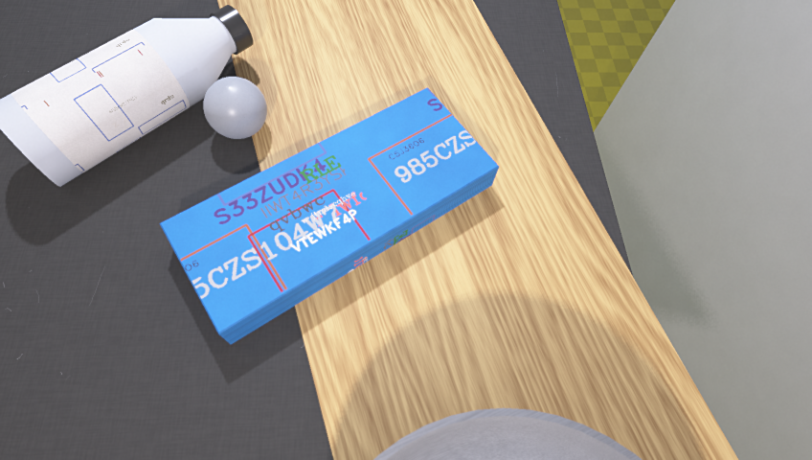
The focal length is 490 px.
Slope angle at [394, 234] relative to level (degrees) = 89
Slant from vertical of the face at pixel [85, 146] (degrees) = 10
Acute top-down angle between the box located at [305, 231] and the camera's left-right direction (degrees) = 35
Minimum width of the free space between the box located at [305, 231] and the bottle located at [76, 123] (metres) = 0.066
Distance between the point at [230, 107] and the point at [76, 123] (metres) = 0.085
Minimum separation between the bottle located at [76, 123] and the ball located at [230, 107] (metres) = 0.005
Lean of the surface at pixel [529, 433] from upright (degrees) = 17
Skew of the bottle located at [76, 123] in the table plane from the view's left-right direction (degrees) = 45
